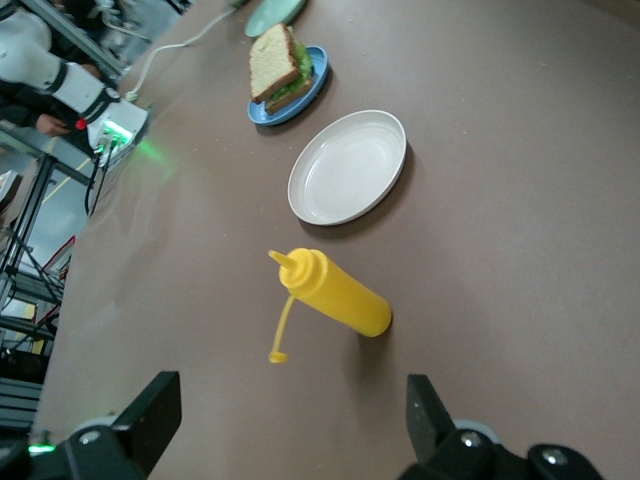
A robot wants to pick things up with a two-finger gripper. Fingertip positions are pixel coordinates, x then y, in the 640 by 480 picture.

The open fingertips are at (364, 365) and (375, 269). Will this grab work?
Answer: No

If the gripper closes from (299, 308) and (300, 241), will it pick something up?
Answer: Yes

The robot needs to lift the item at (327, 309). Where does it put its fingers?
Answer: [[295, 302], [308, 244]]

